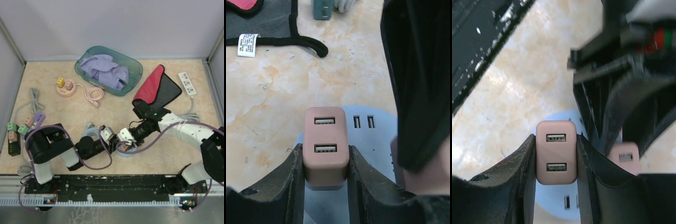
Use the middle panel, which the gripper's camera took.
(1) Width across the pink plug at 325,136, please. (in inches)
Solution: Around 1.0 in.
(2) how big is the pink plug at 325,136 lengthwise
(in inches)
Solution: Around 2.0 in.
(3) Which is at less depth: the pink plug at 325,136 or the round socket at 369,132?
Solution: The pink plug.
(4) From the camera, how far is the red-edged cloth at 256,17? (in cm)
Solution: Around 30.0 cm.
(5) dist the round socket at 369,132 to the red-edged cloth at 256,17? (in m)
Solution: Around 0.235 m.
